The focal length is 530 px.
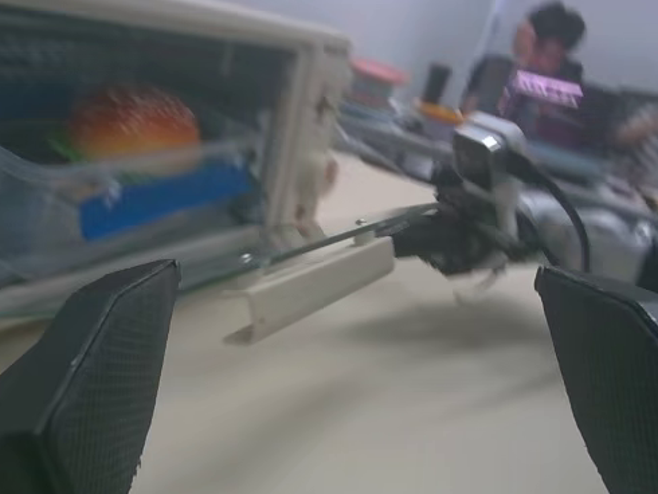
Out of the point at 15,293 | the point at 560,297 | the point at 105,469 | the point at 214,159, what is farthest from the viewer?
the point at 214,159

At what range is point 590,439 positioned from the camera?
8.0 centimetres

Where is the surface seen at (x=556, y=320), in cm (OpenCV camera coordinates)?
(4.1, 1.3, 9.5)

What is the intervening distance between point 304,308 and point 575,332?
196mm

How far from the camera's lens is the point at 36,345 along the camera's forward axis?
66 mm

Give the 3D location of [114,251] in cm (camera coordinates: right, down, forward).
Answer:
(-12.6, 0.3, 31.0)

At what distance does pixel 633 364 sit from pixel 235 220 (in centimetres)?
33.8

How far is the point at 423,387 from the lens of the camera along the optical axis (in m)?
0.323

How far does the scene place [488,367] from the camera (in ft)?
1.178

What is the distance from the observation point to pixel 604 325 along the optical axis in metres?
0.080

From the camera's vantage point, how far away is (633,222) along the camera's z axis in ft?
1.279

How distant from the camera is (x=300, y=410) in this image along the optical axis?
276mm

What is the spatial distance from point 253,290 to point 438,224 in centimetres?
16.7

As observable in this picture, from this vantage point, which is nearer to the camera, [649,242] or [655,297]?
[655,297]

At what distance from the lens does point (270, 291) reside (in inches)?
10.25

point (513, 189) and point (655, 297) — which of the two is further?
point (513, 189)

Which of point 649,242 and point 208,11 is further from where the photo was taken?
point 649,242

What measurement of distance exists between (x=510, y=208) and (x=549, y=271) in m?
0.275

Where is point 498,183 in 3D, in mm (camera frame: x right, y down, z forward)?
(111, -42, 347)

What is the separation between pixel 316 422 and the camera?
272mm

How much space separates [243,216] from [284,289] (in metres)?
0.140

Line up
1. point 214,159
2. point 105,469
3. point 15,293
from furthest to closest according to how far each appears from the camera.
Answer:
point 214,159 → point 15,293 → point 105,469

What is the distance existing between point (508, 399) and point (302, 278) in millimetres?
160
